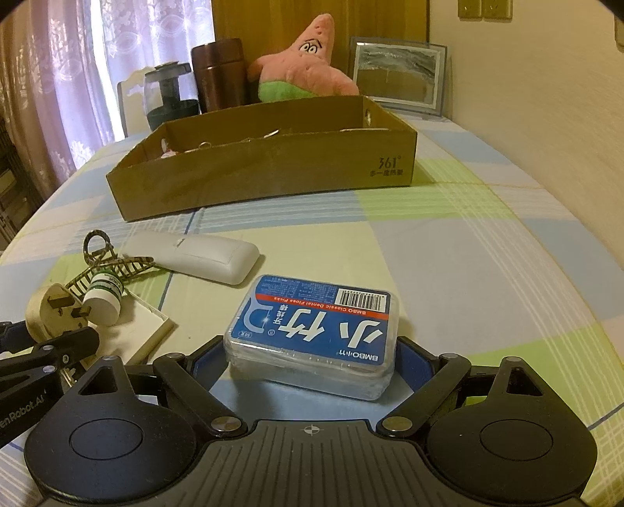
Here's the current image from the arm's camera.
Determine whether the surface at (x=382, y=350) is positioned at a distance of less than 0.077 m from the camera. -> no
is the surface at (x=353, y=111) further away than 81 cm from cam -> no
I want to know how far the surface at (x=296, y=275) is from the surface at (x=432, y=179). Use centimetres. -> about 21.8 cm
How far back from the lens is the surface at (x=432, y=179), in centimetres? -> about 31.7 cm
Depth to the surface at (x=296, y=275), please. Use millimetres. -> about 213 mm
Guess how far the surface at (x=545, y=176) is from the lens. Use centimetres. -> about 30.7 cm
